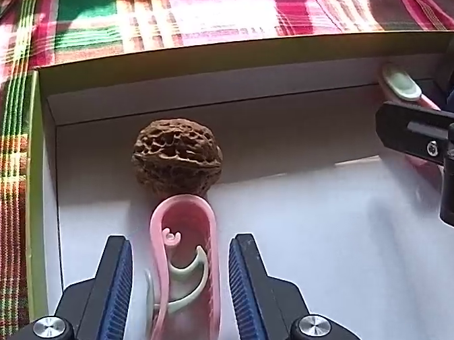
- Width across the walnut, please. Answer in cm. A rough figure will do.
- That'd be about 3 centimetres.
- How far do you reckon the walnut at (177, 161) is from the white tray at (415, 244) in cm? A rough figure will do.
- Somewhere around 10 centimetres.
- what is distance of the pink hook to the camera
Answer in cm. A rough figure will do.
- The camera is 13 centimetres from the pink hook.
